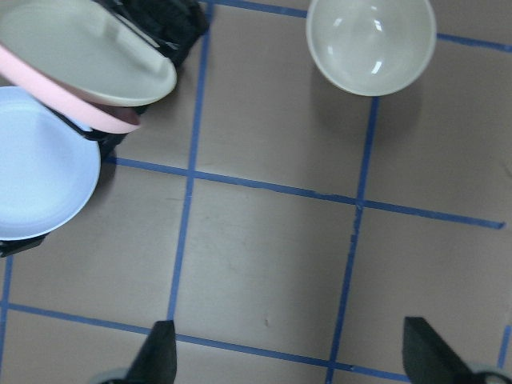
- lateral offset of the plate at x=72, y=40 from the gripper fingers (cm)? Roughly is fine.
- 23 cm to the left, more or less.
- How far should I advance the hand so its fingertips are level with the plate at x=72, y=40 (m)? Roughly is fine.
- Estimated 0.30 m.
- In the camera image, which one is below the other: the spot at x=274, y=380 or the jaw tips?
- The spot at x=274, y=380 appears below the jaw tips in the camera image.
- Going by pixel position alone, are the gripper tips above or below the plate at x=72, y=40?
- In the frame, the gripper tips are below the plate at x=72, y=40.
